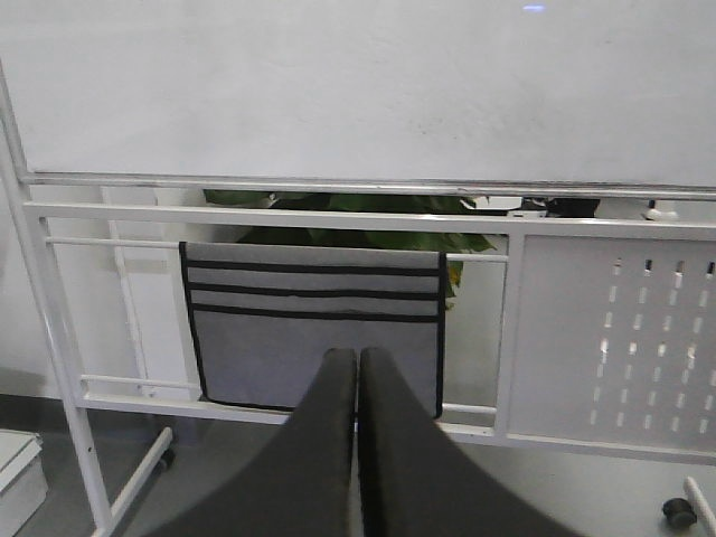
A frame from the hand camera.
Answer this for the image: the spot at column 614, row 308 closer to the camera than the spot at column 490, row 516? Nope
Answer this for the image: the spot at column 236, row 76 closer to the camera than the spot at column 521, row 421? Yep
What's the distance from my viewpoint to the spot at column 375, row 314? 0.838 m
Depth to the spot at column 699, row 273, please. 0.749 m
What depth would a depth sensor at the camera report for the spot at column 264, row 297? 0.858 m
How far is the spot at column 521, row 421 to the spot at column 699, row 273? 0.341 m
